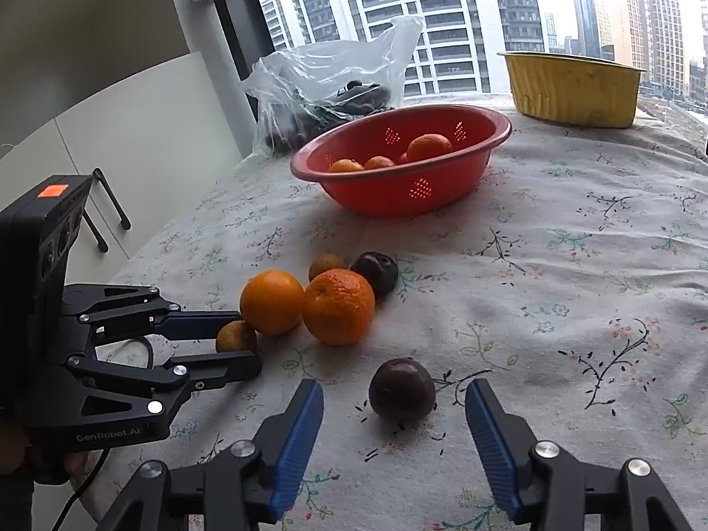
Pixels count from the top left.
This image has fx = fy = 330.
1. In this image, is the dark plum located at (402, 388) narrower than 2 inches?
Yep.
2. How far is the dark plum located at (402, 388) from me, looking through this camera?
5.1 inches.
